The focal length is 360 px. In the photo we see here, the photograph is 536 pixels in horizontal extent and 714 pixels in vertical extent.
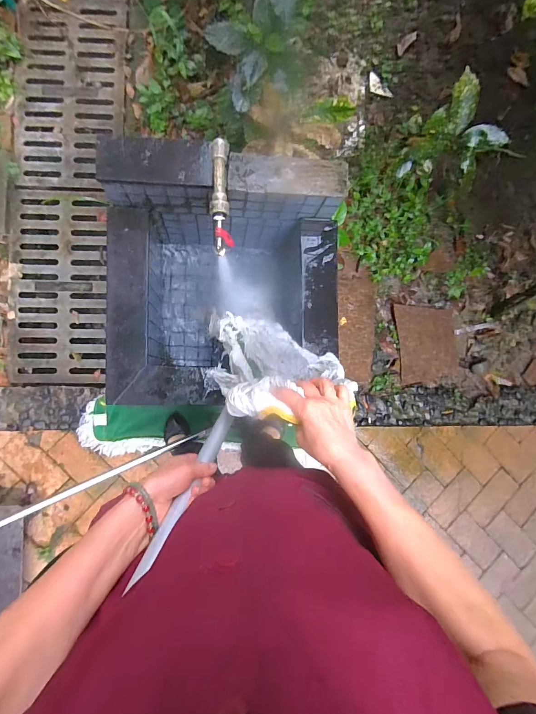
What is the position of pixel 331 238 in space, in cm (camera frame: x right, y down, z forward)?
(17.8, -33.3, 102.1)

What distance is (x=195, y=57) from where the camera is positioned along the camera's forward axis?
123.6cm

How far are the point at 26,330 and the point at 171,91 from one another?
0.951 meters

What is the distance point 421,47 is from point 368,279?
930mm

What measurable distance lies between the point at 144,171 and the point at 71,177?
2.040ft

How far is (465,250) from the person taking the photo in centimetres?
145.0

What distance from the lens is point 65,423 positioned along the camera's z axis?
1179 millimetres

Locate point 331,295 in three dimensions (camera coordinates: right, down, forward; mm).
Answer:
(175, -168, 999)

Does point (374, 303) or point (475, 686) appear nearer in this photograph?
point (475, 686)

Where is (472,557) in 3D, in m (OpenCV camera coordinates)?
(0.776, 0.765, 1.375)

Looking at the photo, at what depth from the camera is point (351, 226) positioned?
1353 millimetres

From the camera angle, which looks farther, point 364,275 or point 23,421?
point 364,275

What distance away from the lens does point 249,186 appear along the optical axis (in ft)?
2.880

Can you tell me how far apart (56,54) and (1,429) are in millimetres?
1297

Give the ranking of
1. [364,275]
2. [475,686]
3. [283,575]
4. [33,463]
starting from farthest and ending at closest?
[364,275] → [33,463] → [283,575] → [475,686]

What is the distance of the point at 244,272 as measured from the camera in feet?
4.116

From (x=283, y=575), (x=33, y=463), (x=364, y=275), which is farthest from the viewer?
(x=364, y=275)

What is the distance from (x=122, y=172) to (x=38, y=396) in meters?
0.803

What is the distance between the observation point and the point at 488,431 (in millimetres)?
1417

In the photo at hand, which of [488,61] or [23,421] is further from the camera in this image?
[488,61]

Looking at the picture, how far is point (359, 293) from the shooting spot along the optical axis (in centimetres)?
137.6

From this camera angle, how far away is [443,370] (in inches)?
56.79

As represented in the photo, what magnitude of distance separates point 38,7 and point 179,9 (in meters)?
0.488
